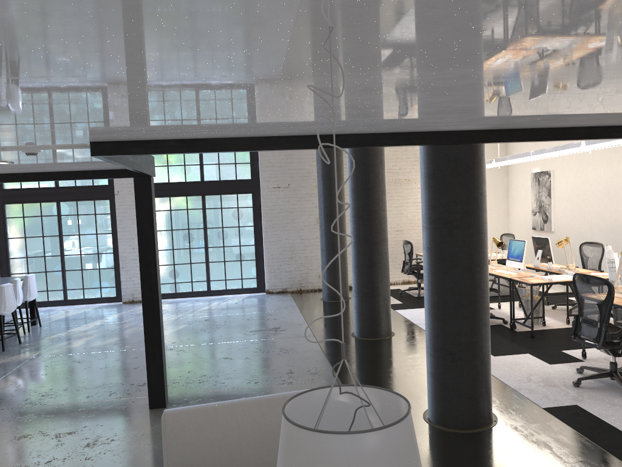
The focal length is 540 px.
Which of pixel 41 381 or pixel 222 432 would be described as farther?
pixel 41 381

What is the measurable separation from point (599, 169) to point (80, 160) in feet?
27.2

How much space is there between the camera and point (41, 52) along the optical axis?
1414mm

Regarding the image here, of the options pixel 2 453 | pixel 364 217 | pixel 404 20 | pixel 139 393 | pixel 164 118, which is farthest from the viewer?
pixel 364 217

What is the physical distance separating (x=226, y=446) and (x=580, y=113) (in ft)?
8.56

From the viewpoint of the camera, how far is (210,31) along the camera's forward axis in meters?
1.31

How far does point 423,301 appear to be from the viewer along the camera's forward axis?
393 inches

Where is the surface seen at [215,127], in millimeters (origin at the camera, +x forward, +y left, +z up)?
(2817, 497, 598)

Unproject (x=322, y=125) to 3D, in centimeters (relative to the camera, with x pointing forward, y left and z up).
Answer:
(293, -6, 63)

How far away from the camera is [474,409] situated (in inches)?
170

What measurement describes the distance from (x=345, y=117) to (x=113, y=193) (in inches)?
385

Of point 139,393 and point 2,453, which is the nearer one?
point 2,453

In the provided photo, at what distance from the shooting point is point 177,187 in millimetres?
11586

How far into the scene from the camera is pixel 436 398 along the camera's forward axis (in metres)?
4.44

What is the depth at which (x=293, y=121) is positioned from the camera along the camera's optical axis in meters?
2.76

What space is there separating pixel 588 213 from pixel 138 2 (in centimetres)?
983

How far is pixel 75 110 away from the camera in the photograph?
220 centimetres

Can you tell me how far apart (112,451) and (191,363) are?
236 centimetres

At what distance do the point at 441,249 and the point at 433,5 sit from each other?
127 inches

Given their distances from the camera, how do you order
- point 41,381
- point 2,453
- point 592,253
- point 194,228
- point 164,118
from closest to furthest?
point 164,118, point 2,453, point 41,381, point 592,253, point 194,228

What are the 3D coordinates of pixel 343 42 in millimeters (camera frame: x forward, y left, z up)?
(1454, -88, 536)

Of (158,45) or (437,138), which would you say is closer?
(158,45)

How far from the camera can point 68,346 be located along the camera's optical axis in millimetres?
7763
